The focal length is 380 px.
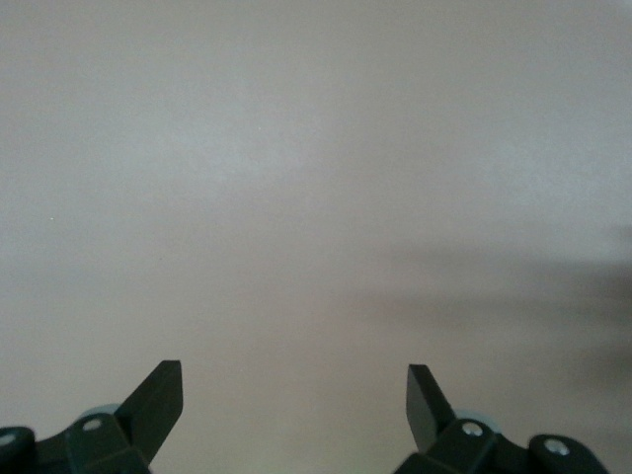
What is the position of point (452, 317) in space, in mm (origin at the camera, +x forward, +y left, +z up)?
(627, -219, -125)

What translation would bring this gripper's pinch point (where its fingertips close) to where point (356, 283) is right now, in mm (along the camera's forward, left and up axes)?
(465, -72, -8)

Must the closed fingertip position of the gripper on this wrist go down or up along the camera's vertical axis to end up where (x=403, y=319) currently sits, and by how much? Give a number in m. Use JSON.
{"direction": "down", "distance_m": 0.067}

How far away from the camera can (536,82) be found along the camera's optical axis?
57.9 centimetres

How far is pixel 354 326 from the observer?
638 millimetres

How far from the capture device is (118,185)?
631 millimetres

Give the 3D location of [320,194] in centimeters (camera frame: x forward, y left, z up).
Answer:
(61.5, -0.2, 7.6)

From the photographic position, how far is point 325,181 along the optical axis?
2.010 ft

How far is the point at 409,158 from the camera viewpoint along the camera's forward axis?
602mm

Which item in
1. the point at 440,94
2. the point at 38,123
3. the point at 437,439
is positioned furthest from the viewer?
the point at 38,123

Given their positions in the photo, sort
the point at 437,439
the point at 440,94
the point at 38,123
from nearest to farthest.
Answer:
the point at 437,439 → the point at 440,94 → the point at 38,123

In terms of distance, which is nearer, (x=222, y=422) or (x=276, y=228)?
(x=276, y=228)

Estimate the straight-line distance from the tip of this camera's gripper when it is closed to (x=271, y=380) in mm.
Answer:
528

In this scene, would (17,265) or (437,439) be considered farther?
(17,265)

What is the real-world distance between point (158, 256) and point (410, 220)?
0.421 m

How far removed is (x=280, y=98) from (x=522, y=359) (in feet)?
1.903

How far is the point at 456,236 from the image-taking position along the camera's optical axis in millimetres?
611

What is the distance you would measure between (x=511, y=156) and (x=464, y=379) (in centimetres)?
37.1

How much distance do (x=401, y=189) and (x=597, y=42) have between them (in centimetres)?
35.9

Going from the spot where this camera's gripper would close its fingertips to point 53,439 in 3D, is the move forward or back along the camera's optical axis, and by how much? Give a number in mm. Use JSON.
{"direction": "back", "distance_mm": 58}

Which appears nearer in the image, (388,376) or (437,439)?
(437,439)

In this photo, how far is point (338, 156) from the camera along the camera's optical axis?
23.91 inches

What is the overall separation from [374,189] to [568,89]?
1.077 feet

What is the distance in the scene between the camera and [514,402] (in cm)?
63.7

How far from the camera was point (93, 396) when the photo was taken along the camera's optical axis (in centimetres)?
67.6

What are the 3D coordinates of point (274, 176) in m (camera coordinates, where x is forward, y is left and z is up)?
(0.616, 0.072, 0.105)

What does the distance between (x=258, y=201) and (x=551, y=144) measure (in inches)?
18.43
